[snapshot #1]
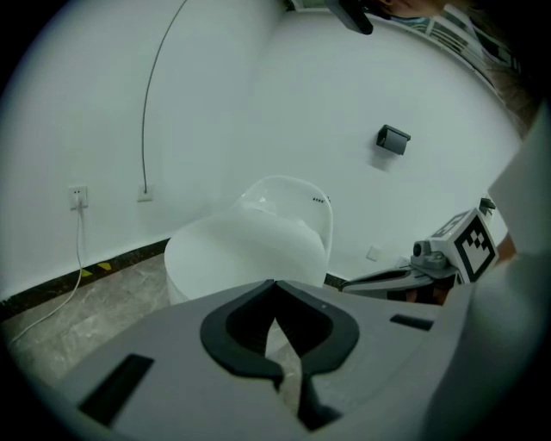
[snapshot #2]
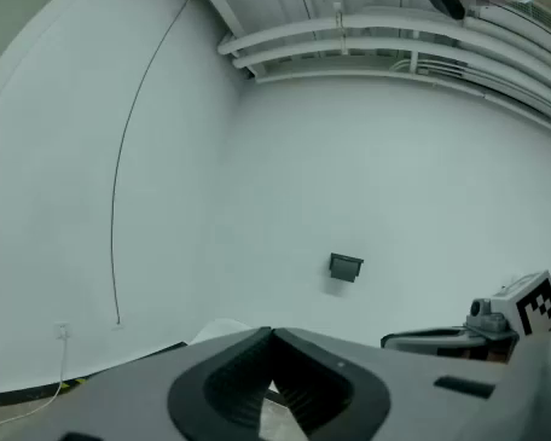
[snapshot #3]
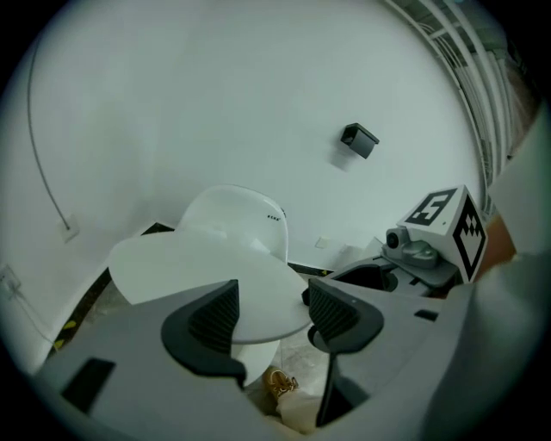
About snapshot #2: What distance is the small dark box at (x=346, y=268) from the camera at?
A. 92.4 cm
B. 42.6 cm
A
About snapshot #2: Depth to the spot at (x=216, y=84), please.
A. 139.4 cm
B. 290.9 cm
A
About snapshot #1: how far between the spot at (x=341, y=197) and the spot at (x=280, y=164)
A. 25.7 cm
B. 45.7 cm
B
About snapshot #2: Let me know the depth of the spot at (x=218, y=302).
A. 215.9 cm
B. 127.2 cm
B
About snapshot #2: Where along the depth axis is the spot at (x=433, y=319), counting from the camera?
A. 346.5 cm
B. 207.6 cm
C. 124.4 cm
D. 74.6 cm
D
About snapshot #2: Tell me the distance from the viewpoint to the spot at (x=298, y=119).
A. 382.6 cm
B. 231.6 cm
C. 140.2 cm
C
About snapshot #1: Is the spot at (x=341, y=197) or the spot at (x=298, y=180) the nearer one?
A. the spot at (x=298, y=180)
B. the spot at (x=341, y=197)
A
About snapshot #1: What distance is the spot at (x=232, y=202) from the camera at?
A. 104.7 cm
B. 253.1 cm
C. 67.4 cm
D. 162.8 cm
A
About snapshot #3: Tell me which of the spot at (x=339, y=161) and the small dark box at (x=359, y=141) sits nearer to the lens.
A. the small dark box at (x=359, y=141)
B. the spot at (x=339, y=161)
A
